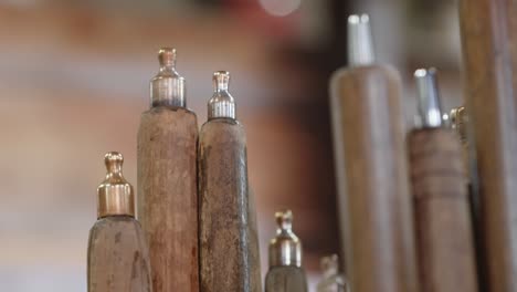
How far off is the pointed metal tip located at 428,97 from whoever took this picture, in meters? Roughly 0.763m
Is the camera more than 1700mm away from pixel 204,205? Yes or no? No
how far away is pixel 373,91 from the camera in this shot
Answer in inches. Roughly 29.5in
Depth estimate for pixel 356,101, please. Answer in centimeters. Roughly 74.9cm
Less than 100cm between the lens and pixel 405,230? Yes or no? Yes
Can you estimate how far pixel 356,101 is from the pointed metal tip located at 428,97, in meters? Roughly 0.035m
